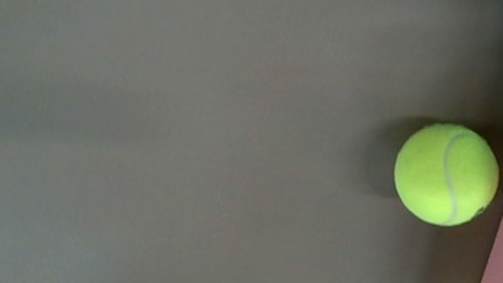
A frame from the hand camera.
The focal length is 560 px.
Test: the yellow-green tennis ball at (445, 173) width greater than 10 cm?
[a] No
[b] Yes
a
